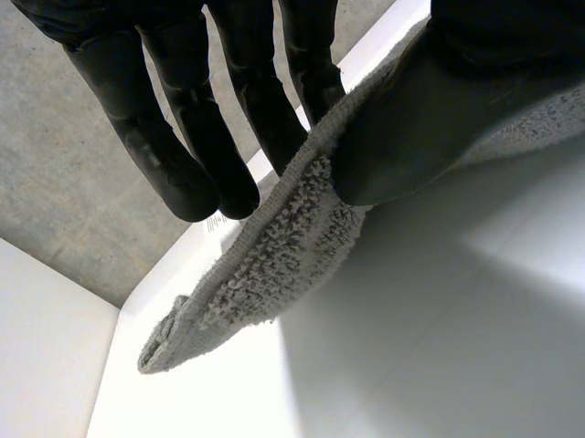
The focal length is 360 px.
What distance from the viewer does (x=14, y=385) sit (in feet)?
1.23

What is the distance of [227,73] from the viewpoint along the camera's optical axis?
2.012 ft

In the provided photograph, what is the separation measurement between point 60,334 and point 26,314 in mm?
49

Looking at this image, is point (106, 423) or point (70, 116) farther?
point (70, 116)

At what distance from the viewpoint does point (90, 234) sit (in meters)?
0.61

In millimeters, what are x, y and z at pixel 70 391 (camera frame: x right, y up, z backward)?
(-262, -199, -418)

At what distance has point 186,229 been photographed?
659mm

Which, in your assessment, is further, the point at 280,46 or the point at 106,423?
the point at 280,46

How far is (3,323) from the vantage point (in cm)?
43.0

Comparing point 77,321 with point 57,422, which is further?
point 77,321

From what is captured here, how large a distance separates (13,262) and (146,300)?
209 mm

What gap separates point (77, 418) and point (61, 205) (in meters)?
0.34

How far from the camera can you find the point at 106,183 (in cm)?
60.0

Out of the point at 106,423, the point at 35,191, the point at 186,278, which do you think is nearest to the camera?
the point at 106,423

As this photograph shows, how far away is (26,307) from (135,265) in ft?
0.62

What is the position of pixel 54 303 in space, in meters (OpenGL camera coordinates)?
(-0.354, -0.121, -0.526)

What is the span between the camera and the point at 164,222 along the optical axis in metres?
0.65

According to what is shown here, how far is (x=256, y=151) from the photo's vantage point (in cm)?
66.3

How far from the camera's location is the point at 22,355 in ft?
1.35

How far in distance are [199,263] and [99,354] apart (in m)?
0.21

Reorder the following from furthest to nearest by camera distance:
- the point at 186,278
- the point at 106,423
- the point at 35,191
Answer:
the point at 35,191, the point at 186,278, the point at 106,423

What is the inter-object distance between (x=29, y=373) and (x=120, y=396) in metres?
0.11

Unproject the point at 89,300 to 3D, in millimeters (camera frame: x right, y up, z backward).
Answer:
(-342, -132, -595)
